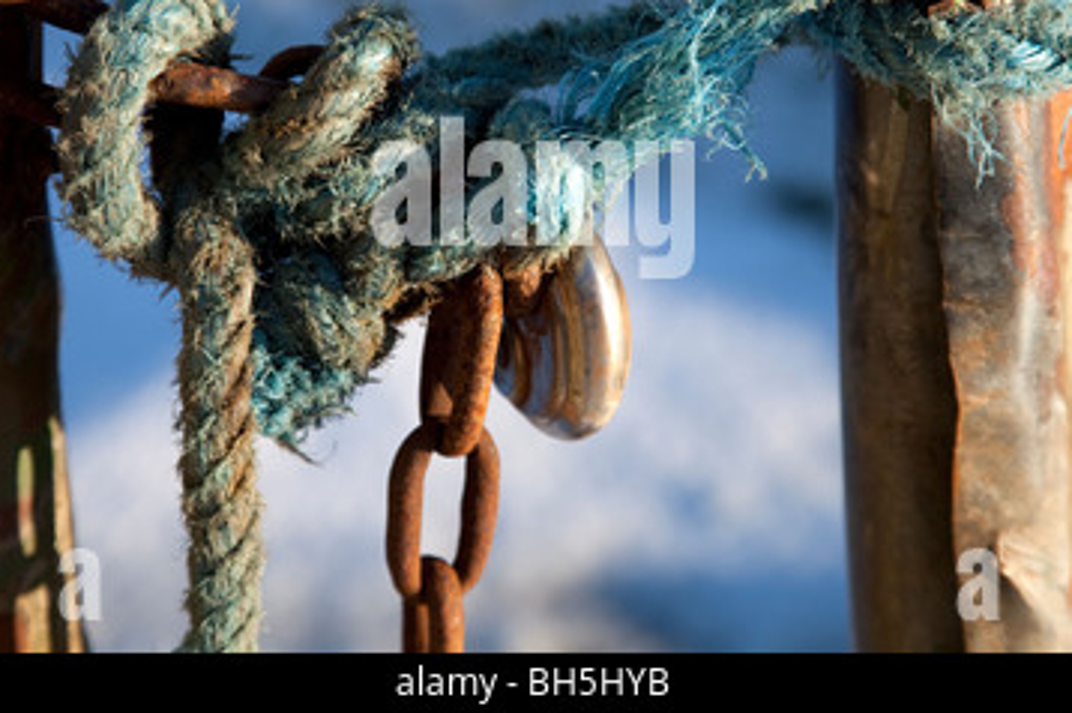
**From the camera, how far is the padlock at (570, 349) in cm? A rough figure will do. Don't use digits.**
Forty-eight centimetres

